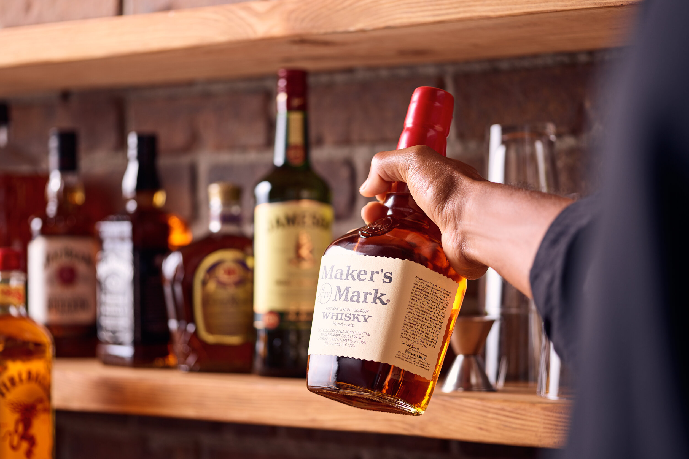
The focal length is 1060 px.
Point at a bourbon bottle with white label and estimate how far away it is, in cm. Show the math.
Position in the image: (389, 293)
Edge pixels: (364, 406), (433, 89)
Span in pixels = √((433 − 364)² + (406 − 89)²) = 324 px
Real span ≈ 24.9 cm
Depth = focal length × real span ÷ span in pixels = 1060 × 24.9 ÷ 324 = 81.5 cm
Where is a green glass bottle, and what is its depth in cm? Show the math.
Position in the image: (288, 238)
Edge pixels: (282, 374), (297, 71)
Span in pixels = √((297 − 282)² + (374 − 71)²) = 303 px
Real span ≈ 30.3 cm
Depth = focal length × real span ÷ span in pixels = 1060 × 30.3 ÷ 303 = 106.0 cm
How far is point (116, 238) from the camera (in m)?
1.165
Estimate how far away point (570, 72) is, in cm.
111.8
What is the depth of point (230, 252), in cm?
112.3
